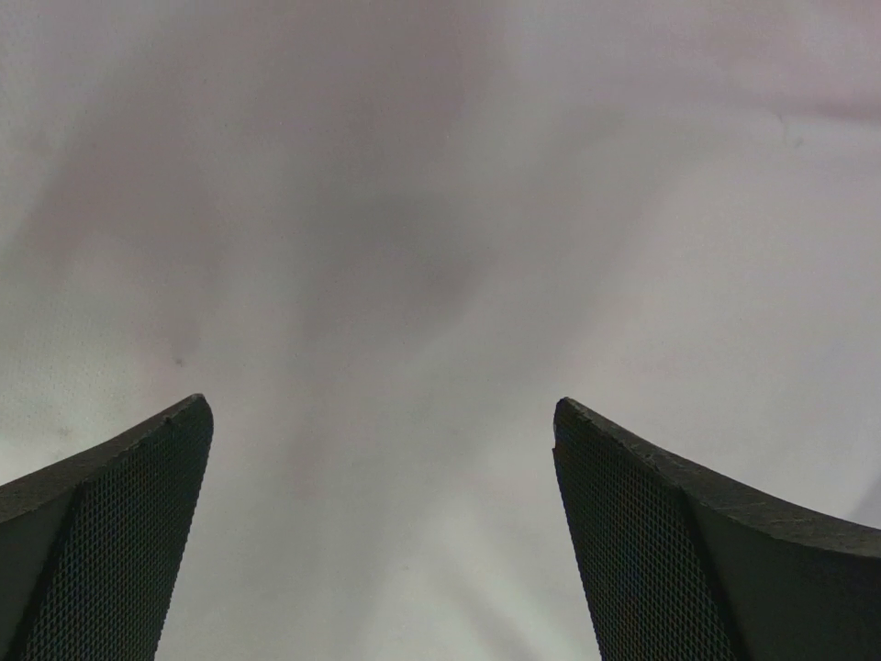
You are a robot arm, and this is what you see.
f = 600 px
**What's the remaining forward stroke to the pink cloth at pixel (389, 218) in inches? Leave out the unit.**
2.0

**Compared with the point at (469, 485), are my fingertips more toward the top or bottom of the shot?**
top

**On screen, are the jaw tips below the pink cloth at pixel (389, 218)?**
yes

